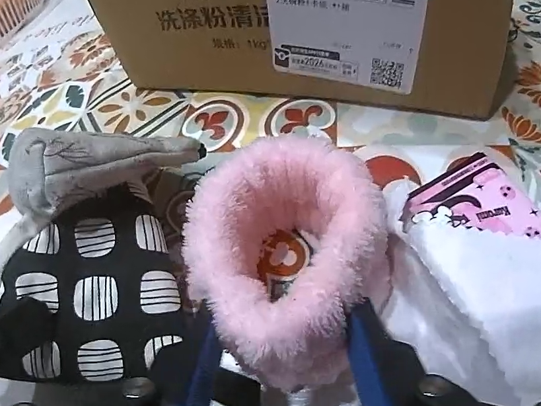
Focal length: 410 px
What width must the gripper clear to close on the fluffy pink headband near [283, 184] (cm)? It measures about 6.0 cm.
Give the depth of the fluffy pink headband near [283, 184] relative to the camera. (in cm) It's 13.8 cm away.
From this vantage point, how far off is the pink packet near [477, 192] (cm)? It's 13.9 cm away.
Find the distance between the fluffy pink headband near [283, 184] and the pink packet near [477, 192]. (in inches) Somewhere around 2.8 in.
